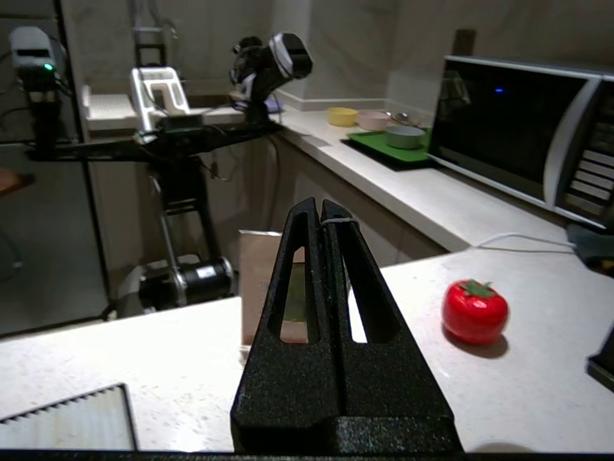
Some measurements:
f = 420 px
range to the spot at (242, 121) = 1.50 m
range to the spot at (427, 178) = 1.08 m
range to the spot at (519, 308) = 0.61 m
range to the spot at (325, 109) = 1.77 m
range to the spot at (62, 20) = 1.29 m
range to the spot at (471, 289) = 0.53 m
